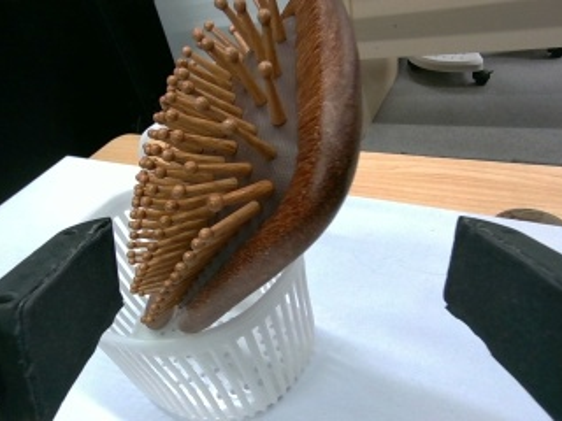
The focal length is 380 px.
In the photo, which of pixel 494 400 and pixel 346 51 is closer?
pixel 346 51

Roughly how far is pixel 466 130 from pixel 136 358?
4.955 ft

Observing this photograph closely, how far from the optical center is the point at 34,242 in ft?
1.240

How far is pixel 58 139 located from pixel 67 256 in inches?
60.11

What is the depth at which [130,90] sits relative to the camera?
1395mm

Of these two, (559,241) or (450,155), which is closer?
(559,241)

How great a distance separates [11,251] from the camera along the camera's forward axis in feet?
1.225

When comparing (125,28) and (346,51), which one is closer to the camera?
(346,51)

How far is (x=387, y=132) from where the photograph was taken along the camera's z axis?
153.8cm

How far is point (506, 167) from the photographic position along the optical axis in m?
0.356

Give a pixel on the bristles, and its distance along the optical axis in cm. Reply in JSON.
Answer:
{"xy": [185, 192], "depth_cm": 8.2}

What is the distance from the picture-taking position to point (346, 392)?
209mm

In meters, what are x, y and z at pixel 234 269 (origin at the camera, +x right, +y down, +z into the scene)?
(-0.011, 0.013, 0.085)

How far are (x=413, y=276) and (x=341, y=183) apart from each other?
0.206 meters

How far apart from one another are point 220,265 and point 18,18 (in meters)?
1.488

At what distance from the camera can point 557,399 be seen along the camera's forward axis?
0.234 ft

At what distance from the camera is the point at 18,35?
1164mm

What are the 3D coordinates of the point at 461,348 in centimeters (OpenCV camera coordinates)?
(9.8, 7.5, 21.7)
